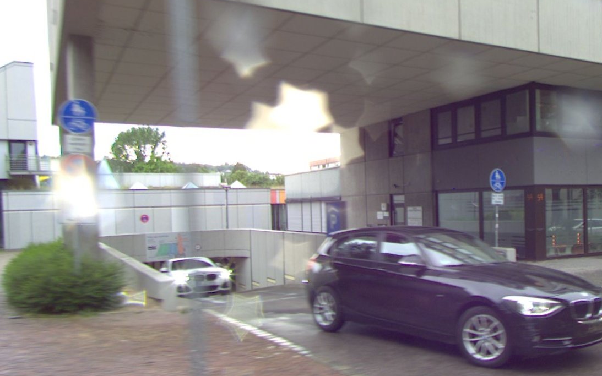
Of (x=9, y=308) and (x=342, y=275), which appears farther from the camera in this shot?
(x=9, y=308)

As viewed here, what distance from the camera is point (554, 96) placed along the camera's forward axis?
17881 millimetres

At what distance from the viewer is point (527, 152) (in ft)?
53.7

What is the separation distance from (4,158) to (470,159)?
32.2 m

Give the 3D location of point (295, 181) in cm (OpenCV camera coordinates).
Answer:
(-26, -35, 3293)

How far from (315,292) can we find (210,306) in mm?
3921

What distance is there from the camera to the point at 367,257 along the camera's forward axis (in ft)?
25.4

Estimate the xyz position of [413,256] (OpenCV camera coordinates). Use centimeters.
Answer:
(130, 76, 619)

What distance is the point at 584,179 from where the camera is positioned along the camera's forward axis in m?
16.9

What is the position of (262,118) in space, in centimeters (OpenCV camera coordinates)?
(-149, -274, 2284)

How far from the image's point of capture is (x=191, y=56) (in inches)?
104

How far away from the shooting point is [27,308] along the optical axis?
973cm

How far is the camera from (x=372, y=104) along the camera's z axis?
65.8 ft

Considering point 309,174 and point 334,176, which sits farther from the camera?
point 309,174

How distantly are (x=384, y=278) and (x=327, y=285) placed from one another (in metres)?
1.17

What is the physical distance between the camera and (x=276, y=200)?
159 ft

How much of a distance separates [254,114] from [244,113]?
0.41 m

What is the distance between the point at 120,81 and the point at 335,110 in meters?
8.18

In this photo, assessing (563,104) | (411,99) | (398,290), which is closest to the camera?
(398,290)

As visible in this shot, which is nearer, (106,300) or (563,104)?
(106,300)

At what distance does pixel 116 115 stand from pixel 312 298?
16.2 metres

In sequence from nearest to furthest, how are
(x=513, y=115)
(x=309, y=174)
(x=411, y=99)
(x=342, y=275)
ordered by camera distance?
1. (x=342, y=275)
2. (x=411, y=99)
3. (x=513, y=115)
4. (x=309, y=174)

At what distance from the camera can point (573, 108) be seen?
1754cm
